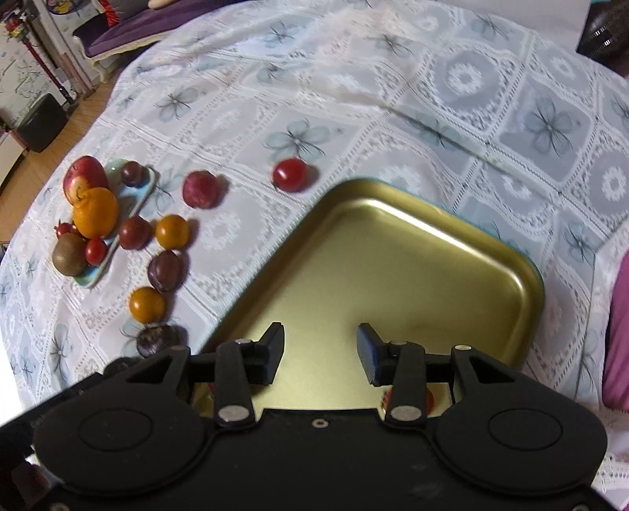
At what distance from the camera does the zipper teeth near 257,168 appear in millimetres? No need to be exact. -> not in frame
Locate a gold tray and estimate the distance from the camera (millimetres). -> 413,252, 247 millimeters
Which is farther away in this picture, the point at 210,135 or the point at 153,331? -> point at 210,135
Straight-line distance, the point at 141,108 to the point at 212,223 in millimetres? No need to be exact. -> 344
